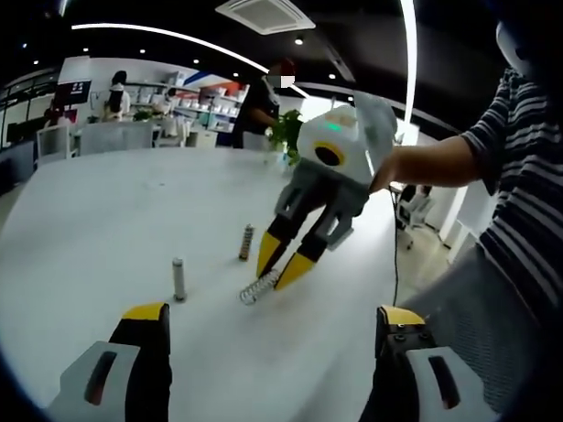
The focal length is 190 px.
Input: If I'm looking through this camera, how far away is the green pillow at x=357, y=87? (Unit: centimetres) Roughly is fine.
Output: I can't spot any green pillow.
Input: What's the camera depth reading for the spring at x=260, y=286? (Unit: centimetres) Roughly is fine.
Output: Around 18 cm.
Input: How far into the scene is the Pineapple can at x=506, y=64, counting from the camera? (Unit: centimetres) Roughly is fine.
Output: I don't see a Pineapple can.
Input: What's the camera depth reading for the surface at x=200, y=120? (Unit: centimetres) Roughly is fine.
Output: Around 366 cm.
Input: From the camera's viewpoint, is the surface at x=242, y=334 closer in than the surface at x=377, y=215?
Output: Yep.
